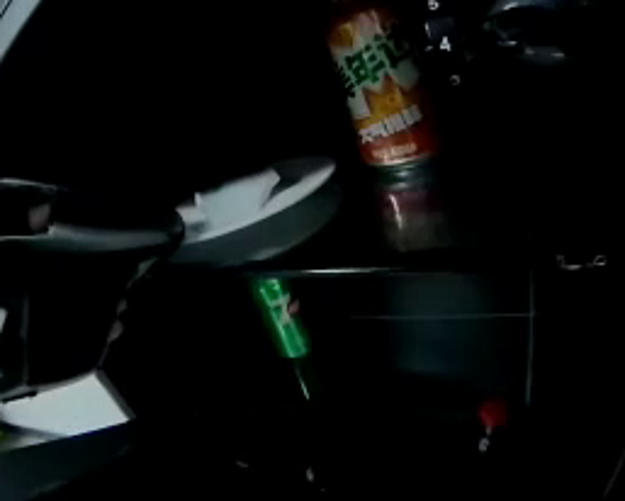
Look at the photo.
Input: Range to the point at (3, 431)? Give it in cm. Leave out the unit.
Output: 134.8
Input: What depth would a depth sensor at the camera report for the point at (414, 341)? Give it in cm. Leave out the unit.
Output: 44.4
Input: camera to the point at (487, 302) distance pls
Give it in cm. Leave out the unit.
Output: 39.6
Input: From where this photo was taken, how far away is the point at (419, 86)? Give it in cm. Leave out the unit.
Output: 20.5
Input: Camera distance of the point at (541, 6)? Give it in cm. Leave out the unit.
Output: 8.4
Input: The point at (441, 288) — depth? Give it in cm. Leave out the unit.
Output: 40.2
Input: How far is the point at (18, 456) from me, looking through this camera? Give it in cm. Leave out the unit.
Output: 5.5
